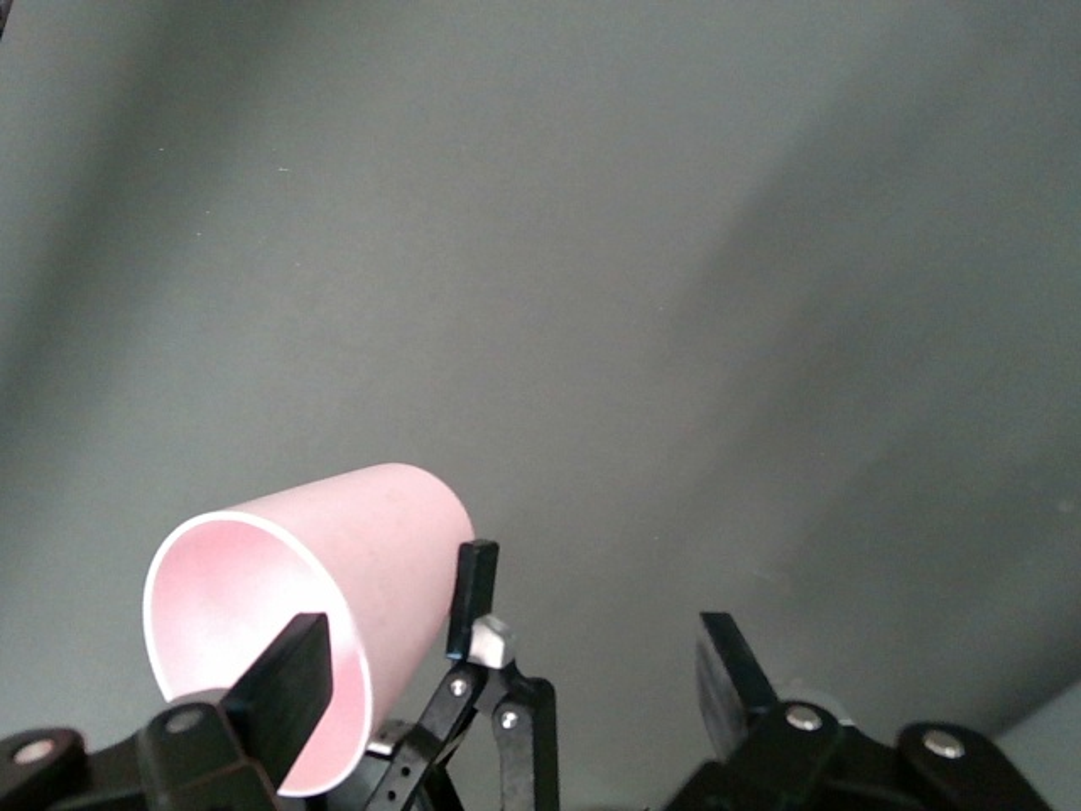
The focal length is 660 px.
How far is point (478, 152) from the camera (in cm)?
54.7
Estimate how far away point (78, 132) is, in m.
0.565
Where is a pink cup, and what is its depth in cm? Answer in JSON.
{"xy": [358, 548], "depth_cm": 20.3}
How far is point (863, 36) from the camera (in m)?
0.494
